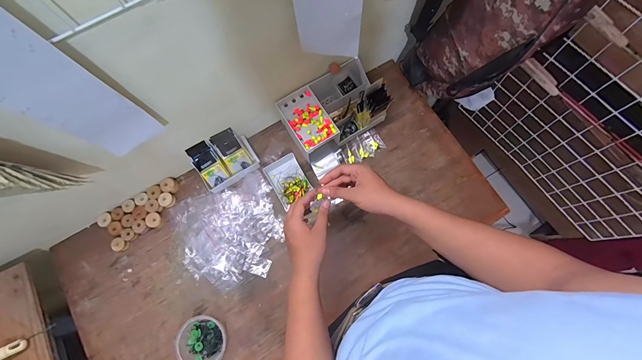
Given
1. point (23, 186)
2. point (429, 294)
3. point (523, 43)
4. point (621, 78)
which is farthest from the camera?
point (621, 78)

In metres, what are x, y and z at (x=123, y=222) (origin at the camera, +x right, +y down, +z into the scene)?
(-0.469, 0.101, 0.723)

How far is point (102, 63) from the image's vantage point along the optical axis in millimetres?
416

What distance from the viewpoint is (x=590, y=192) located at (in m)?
0.848

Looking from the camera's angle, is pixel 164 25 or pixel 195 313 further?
pixel 195 313

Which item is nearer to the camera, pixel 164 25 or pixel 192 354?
pixel 164 25

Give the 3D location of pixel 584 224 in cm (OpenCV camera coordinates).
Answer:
(80.8, 13.6, 93.5)

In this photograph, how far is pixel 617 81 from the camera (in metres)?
0.622

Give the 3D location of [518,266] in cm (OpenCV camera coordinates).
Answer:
(26.5, 11.6, 40.8)

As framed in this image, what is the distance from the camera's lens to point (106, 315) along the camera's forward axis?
27.08 inches

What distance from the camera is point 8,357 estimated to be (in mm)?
591

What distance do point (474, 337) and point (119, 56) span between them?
1.785 feet

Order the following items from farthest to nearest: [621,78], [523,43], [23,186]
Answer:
[621,78], [523,43], [23,186]

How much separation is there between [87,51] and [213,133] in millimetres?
320

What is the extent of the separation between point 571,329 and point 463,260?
233 mm

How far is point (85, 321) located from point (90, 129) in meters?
0.500

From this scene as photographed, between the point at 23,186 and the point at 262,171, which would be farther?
the point at 262,171

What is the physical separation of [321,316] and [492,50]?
529 millimetres

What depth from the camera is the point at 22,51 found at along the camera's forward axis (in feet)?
1.017

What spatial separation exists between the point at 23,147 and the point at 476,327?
2.097 feet

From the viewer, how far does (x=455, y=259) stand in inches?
18.26

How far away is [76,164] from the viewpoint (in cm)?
53.8

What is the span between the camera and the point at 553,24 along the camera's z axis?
428 mm
